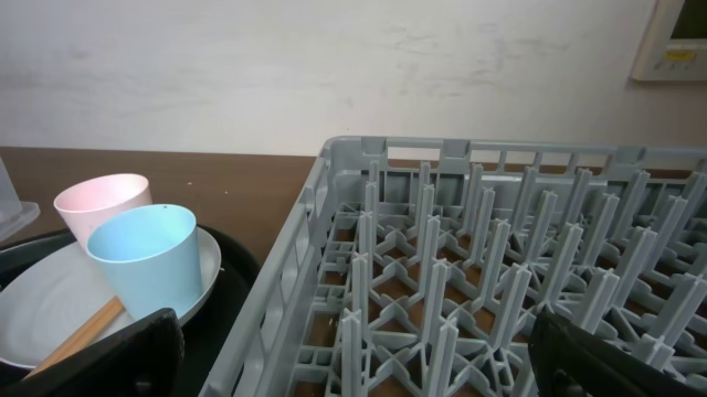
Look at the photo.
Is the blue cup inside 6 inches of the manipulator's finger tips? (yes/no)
No

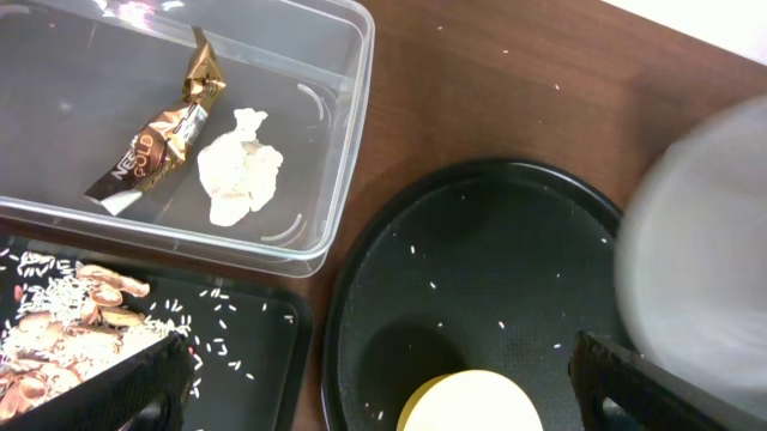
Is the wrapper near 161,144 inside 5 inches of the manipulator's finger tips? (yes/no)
No

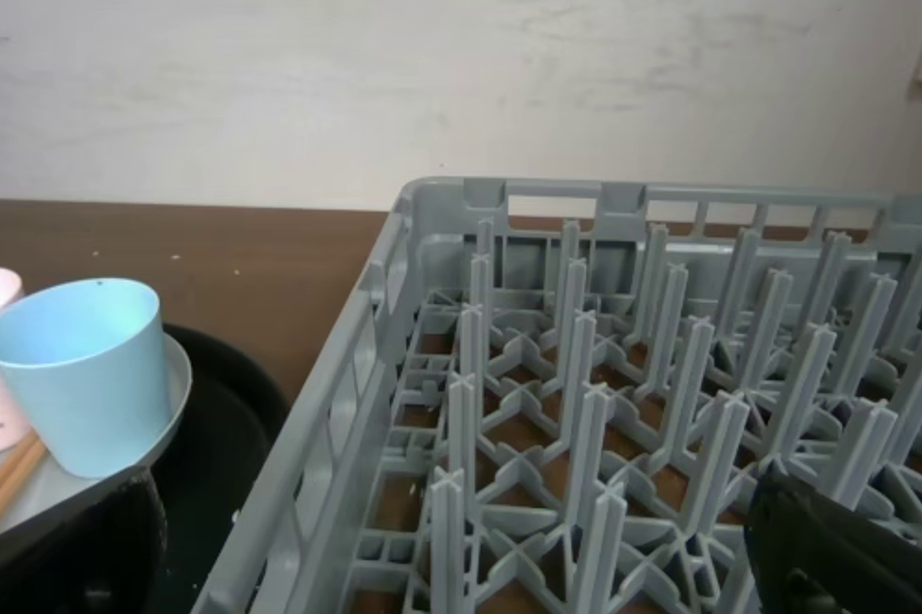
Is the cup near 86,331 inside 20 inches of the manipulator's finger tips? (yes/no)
Yes

